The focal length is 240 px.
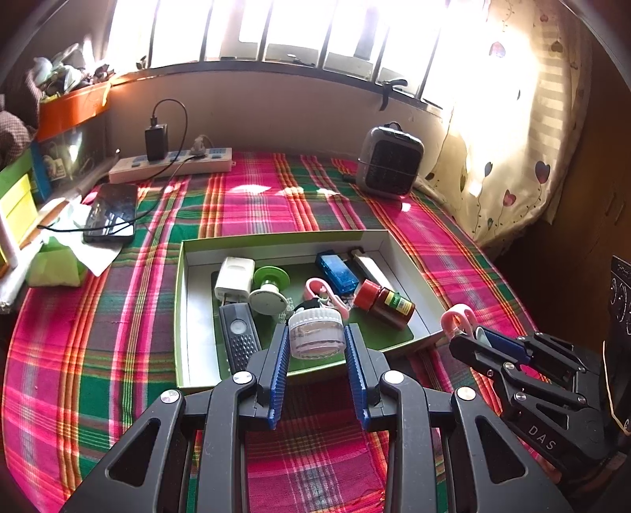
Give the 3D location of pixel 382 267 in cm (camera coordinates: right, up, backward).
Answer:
(8.6, 0.1, -29.8)

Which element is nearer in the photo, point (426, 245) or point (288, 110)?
point (426, 245)

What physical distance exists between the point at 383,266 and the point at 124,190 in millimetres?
422

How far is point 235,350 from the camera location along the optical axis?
16.3cm

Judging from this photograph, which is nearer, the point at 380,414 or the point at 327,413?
the point at 380,414

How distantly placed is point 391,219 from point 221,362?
0.34 m

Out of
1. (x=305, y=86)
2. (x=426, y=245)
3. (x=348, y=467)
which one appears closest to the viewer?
(x=348, y=467)

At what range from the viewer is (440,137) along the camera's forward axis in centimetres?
54.5

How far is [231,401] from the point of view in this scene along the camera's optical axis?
0.07 metres

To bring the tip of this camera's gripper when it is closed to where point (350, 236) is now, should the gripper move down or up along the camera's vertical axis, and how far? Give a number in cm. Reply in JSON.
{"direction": "up", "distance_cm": 7.2}

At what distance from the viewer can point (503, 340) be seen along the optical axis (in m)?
0.13

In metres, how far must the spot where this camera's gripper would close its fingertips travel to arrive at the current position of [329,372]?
0.06

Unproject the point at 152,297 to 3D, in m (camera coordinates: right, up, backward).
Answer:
(-0.161, -0.029, -0.202)

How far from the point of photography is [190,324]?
19.2cm

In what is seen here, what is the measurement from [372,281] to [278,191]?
0.744 ft

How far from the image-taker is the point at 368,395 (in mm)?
73

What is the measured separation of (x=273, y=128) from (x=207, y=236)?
37.6cm

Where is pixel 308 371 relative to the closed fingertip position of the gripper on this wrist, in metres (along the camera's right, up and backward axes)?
(-0.004, -0.033, -0.021)

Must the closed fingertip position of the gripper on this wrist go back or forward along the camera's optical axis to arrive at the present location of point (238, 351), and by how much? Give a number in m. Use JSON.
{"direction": "forward", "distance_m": 0.032}

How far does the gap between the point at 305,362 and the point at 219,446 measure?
0.15 metres

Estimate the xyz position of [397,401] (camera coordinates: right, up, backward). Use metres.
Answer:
(0.028, -0.044, -0.069)

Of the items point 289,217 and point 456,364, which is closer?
point 456,364

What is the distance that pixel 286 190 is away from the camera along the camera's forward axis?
395mm

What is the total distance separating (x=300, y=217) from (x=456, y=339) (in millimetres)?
260

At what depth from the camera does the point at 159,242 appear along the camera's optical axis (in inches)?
9.79

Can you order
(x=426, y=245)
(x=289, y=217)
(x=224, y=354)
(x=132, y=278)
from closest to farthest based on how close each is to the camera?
(x=224, y=354)
(x=132, y=278)
(x=289, y=217)
(x=426, y=245)

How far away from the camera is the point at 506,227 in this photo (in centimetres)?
52.5
